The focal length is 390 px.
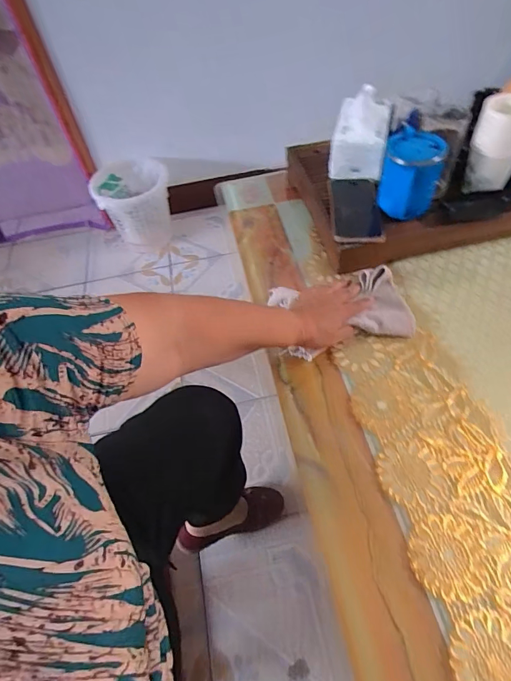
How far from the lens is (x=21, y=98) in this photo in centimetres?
115.7

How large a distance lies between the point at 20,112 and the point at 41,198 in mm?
320

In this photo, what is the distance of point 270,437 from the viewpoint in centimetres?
98.1

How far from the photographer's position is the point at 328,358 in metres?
0.564

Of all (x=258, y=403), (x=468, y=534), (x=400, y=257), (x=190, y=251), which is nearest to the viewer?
(x=468, y=534)

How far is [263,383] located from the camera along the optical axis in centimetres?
106.5

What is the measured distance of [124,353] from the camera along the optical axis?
31.8cm

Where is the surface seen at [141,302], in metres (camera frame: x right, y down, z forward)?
(-0.106, -0.035, 0.363)

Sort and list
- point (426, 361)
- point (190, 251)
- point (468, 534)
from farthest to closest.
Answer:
point (190, 251)
point (426, 361)
point (468, 534)

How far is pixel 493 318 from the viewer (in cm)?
58.2

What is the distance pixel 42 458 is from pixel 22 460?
0.014 meters

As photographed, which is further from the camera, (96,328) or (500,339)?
(500,339)

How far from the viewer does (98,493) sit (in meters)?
0.308

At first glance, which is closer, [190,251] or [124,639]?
[124,639]

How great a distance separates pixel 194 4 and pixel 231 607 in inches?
44.13

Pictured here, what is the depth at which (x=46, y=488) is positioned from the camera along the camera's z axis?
261 millimetres

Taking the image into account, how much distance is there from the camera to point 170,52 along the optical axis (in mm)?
894

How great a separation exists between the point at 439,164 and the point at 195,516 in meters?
0.716

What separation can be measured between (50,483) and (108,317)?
0.128m

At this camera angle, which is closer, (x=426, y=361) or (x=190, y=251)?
(x=426, y=361)

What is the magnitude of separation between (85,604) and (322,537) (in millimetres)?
262

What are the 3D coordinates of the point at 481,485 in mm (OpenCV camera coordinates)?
(256, 164, 442)

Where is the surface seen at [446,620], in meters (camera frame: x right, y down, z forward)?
(0.182, 0.266, 0.372)
